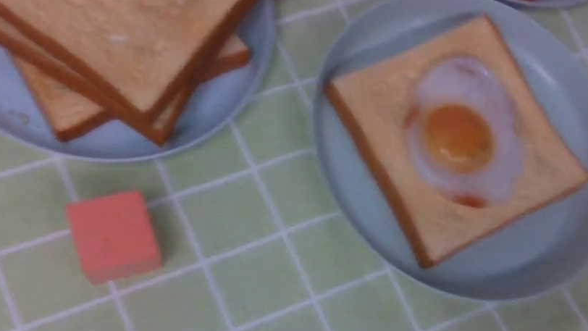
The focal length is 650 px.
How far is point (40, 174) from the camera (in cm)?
34.5
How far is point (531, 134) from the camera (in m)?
0.39
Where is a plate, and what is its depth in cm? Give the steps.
Position in the image: (515, 263)
Opposite edges: (366, 11), (567, 279)
Apparent size = sqrt((567 - 366)^2 + (279 - 11)^2) = 335 px
Real size: about 19.2 cm
Depth = focal length * real size / apparent size = 650 * 19.2 / 335 = 37.3 cm
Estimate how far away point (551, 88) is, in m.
0.41
